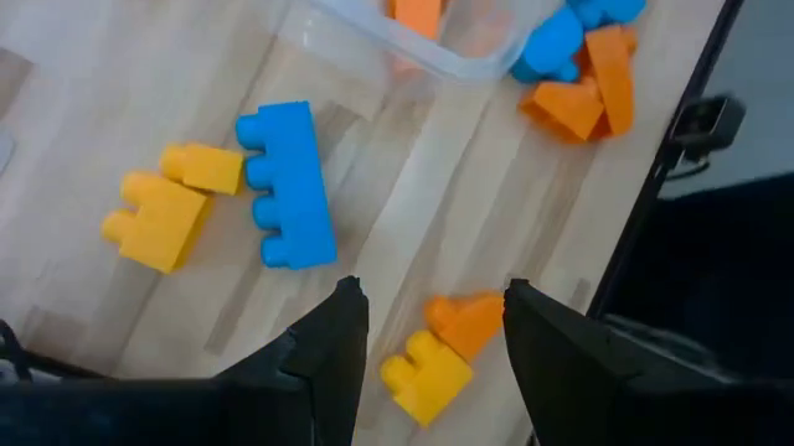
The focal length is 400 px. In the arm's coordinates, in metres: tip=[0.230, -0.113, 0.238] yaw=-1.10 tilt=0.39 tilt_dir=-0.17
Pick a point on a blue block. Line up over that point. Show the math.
Blue block: pixel (274, 130)
Spot straight below the gripper: (346, 238)
Offset right in the image ≈ -0.057 m
Offset up in the image ≈ 0.085 m
Image right, in the arm's axes = (cos(yaw), sin(yaw)) = (cos(-1.10), sin(-1.10)) = (0.454, -0.891)
Image up, in the arm's axes = (-sin(yaw), cos(yaw)) = (0.891, 0.454)
Move = offset right * image right + offset up * image up = -0.057 * (0.454, -0.891) + 0.085 * (0.891, 0.454) = (0.050, 0.089) m
New position = tip + move = (0.230, -0.113) + (0.050, 0.089) = (0.280, -0.024) m
Length of the move = sqrt(0.050^2 + 0.089^2) = 0.102 m
Lined up already (within 0.02 m)? 0.102 >= 0.02, so no
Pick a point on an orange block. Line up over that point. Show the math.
Orange block: pixel (464, 320)
Spot straight below the gripper: (346, 238)
Offset right in the image ≈ 0.096 m
Offset up in the image ≈ -0.071 m
Image right, in the arm's axes = (cos(yaw), sin(yaw)) = (cos(-1.10), sin(-1.10)) = (0.454, -0.891)
Image up, in the arm's axes = (-sin(yaw), cos(yaw)) = (0.891, 0.454)
Move = offset right * image right + offset up * image up = 0.096 * (0.454, -0.891) + (-0.071) * (0.891, 0.454) = (-0.020, -0.118) m
New position = tip + move = (0.230, -0.113) + (-0.020, -0.118) = (0.210, -0.231) m
Length of the move = sqrt((-0.020)^2 + (-0.118)^2) = 0.120 m
Lined up already (within 0.02 m)? 0.120 >= 0.02, so no
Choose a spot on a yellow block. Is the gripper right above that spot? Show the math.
Yellow block: pixel (426, 377)
Spot straight below the gripper: (346, 238)
Offset right in the image ≈ 0.062 m
Offset up in the image ≈ -0.118 m
Image right, in the arm's axes = (cos(yaw), sin(yaw)) = (cos(-1.10), sin(-1.10)) = (0.454, -0.891)
Image up, in the arm's axes = (-sin(yaw), cos(yaw)) = (0.891, 0.454)
Move = offset right * image right + offset up * image up = 0.062 * (0.454, -0.891) + (-0.118) * (0.891, 0.454) = (-0.077, -0.109) m
New position = tip + move = (0.230, -0.113) + (-0.077, -0.109) = (0.153, -0.222) m
Length of the move = sqrt((-0.077)^2 + (-0.109)^2) = 0.133 m
Lined up (within 0.02 m)? 0.133 >= 0.02, so no
